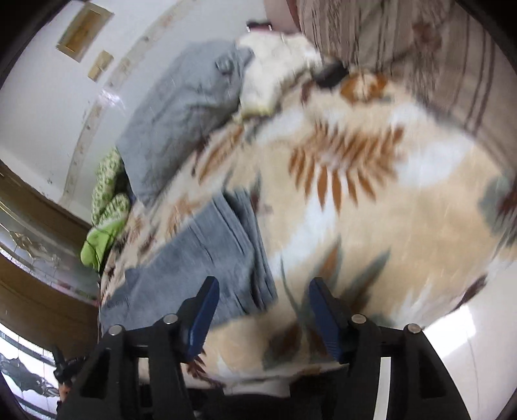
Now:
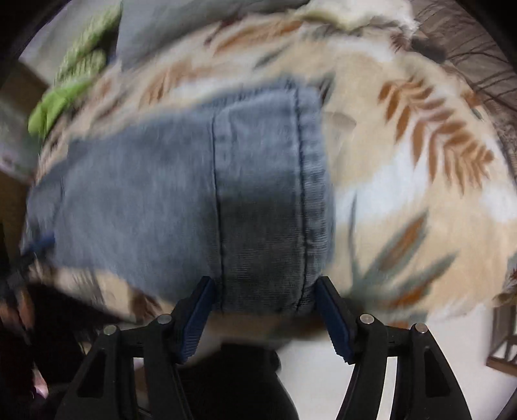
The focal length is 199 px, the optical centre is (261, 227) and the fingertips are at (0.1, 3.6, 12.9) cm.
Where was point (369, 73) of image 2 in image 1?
[280, 154]
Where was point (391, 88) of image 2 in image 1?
[298, 152]
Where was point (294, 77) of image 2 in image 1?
[241, 188]
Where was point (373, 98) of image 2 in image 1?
[284, 175]
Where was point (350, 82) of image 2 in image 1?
[268, 174]
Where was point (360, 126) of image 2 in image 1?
[277, 206]
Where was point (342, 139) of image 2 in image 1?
[266, 224]
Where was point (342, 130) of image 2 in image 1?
[266, 217]
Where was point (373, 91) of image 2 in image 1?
[284, 168]
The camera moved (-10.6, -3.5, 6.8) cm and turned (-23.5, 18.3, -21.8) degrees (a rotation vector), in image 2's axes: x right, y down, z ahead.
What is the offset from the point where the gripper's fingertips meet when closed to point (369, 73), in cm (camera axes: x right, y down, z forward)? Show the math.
In image 1: (280, 154)
Lens distortion: too large to triangulate
Estimated depth: about 14.0 cm
Right of the camera: about 11.4 cm
Down from the camera: about -16.4 cm
From the fingertips = (right, down, depth) - fingertips = (11.4, -16.4, 14.0) - (0.1, 3.6, 12.9) = (11.3, -20.0, 1.1) cm
Between the fingers? no
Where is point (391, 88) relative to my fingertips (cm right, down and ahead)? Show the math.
In image 1: (298, 152)
Lens distortion: too large to triangulate
Estimated depth: about 13.4 cm
Right of the camera: about 13.4 cm
Down from the camera: about -14.4 cm
From the fingertips = (right, down, depth) - fingertips = (13.4, -14.4, 13.4) - (0.1, 3.6, 12.9) = (13.3, -18.0, 0.5) cm
Between the fingers? no
